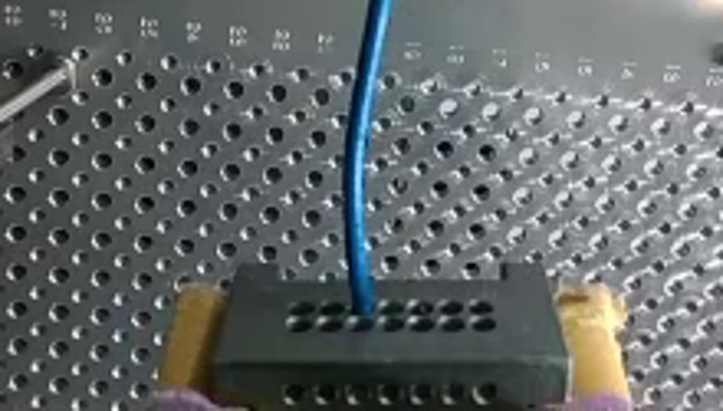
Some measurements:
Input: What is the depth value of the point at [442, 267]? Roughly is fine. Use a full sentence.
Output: The estimated depth of the point at [442, 267] from the camera is 19 inches.
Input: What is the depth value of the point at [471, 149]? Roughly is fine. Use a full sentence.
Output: The estimated depth of the point at [471, 149] from the camera is 18 inches.
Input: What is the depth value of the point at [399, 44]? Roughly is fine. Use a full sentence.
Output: The estimated depth of the point at [399, 44] from the camera is 17 inches.
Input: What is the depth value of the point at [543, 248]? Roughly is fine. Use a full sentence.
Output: The estimated depth of the point at [543, 248] from the camera is 19 inches.
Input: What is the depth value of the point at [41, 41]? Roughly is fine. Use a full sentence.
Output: The estimated depth of the point at [41, 41] from the camera is 17 inches.
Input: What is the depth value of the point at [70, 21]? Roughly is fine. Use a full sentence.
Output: The estimated depth of the point at [70, 21] from the camera is 17 inches.
